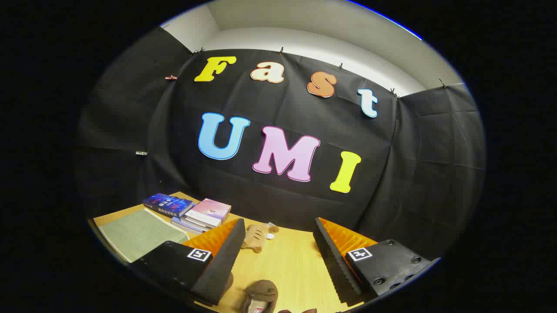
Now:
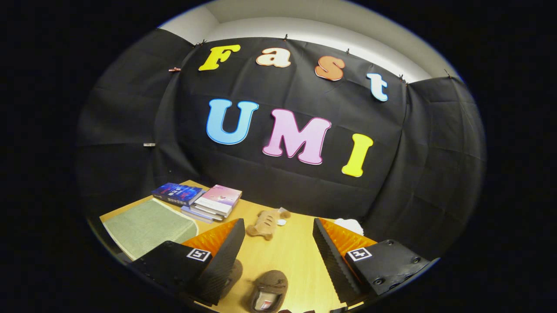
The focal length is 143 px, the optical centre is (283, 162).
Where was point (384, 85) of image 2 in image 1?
[374, 101]
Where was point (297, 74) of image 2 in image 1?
[289, 91]
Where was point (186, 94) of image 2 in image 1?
[180, 105]
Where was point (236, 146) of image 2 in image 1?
[227, 161]
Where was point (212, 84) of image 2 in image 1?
[206, 96]
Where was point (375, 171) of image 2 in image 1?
[363, 187]
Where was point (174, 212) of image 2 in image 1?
[165, 223]
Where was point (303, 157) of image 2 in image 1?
[292, 174]
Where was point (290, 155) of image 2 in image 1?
[279, 173]
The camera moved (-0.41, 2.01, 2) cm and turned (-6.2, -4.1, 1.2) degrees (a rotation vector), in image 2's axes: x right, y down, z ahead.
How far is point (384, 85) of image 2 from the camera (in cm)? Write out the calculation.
Same point in image 1: (374, 101)
Lens distortion: too large to triangulate
Depth by eye ≈ 72.5 cm
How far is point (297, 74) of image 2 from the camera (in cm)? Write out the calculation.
Same point in image 1: (289, 91)
Lens distortion: too large to triangulate
Depth by eye ≈ 74.6 cm
